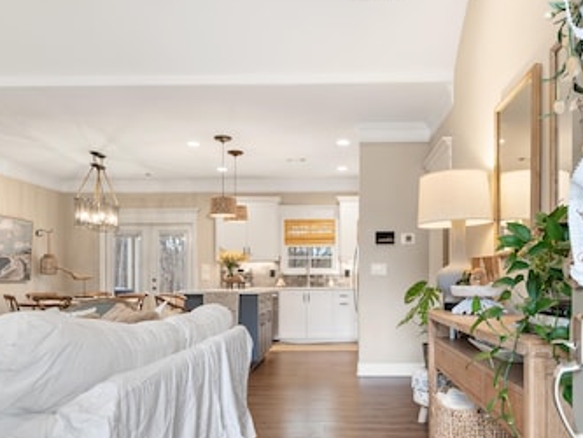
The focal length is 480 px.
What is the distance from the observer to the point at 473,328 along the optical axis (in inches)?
64.1

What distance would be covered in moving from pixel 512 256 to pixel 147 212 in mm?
7707

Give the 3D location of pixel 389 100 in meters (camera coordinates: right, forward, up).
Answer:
(0.94, 4.63, 1.08)

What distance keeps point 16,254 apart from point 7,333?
6.74 meters

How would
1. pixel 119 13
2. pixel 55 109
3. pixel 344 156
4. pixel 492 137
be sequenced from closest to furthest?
pixel 492 137
pixel 119 13
pixel 55 109
pixel 344 156

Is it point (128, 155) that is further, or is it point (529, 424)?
point (128, 155)

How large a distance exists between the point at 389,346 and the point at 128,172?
5.04 m

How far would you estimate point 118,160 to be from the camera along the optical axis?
726cm

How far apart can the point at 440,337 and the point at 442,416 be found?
460mm

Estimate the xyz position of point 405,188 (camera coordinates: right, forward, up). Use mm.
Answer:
(1289, 5372, 320)

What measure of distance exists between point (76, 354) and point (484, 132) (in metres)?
2.71

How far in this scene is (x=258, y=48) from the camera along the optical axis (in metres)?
4.18

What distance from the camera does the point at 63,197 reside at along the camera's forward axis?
28.3 ft

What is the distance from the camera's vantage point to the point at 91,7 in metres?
4.00

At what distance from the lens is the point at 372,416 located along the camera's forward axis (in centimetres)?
351

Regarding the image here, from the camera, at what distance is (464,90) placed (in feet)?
12.2

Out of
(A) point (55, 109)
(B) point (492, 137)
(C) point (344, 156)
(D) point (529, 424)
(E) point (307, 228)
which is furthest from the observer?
(E) point (307, 228)

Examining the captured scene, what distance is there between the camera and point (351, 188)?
8343mm

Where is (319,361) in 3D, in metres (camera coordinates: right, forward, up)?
(0.37, 6.01, -1.84)

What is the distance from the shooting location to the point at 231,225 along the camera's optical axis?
838cm

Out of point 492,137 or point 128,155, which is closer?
point 492,137

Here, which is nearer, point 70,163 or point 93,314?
point 93,314

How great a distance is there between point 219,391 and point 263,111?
10.5 ft
